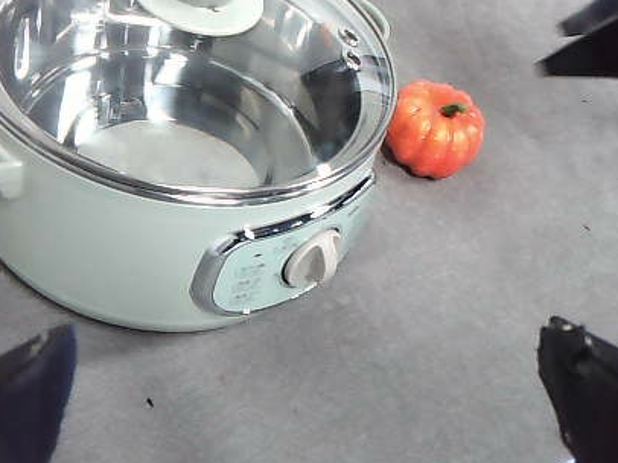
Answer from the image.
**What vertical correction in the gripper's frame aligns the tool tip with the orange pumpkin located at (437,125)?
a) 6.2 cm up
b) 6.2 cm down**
b

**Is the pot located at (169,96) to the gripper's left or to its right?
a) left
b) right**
a

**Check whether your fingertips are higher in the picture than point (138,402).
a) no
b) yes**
b

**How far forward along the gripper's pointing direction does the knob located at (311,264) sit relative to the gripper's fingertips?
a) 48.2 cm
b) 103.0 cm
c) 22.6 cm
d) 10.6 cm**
c

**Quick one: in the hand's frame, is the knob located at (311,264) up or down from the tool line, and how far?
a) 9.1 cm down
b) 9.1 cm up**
a

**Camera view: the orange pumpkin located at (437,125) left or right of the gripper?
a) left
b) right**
b

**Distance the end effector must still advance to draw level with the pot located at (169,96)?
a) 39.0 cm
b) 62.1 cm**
a

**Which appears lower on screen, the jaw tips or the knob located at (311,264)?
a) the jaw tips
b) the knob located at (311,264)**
a

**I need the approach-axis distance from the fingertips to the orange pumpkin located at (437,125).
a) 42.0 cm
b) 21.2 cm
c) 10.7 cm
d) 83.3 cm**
a

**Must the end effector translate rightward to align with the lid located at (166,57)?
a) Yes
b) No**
b

